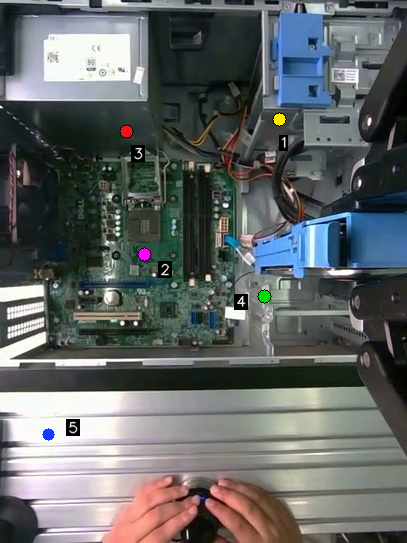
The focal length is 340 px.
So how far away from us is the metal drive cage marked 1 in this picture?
Around 0.322 m.
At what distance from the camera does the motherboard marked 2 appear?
About 0.438 m from the camera.
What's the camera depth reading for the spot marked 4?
Approximately 0.308 m.
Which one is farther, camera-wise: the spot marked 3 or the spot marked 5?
the spot marked 5
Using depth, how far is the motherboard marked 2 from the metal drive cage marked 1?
~0.228 m
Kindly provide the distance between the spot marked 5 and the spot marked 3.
It comes to 0.409 m.
